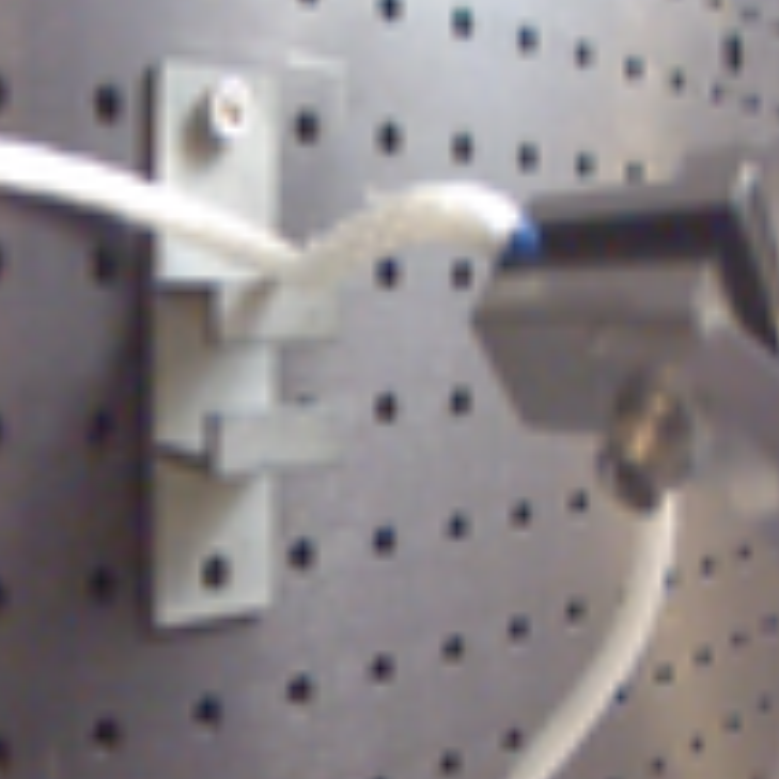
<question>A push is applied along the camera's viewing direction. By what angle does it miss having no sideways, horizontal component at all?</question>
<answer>40°</answer>
